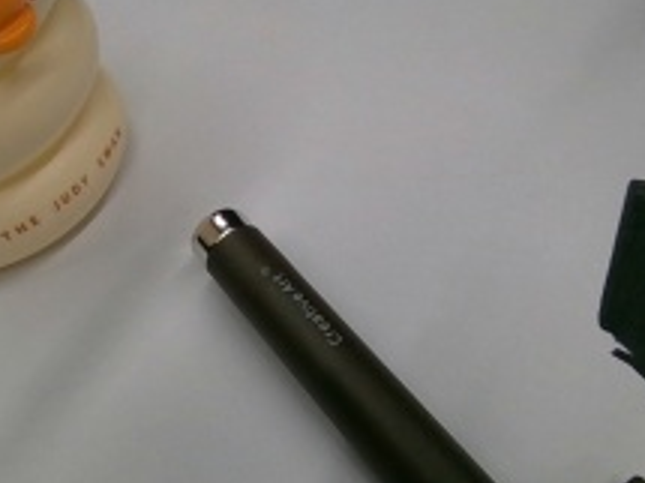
> Is the point at x=181, y=46 in front of the handle at pixel x=325, y=355, as seen from the camera?
no
> Give me the range from the camera to the point at x=586, y=244.
around 20.0 centimeters
> Less than 25 centimeters between the lens and the point at x=76, y=325?
yes
> Does the point at x=10, y=316 fall at a range of less than 40 centimeters from the camera?
yes
> Compute the norm of the vector from the point at x=223, y=37 to the point at x=481, y=274.
around 15.1 centimeters
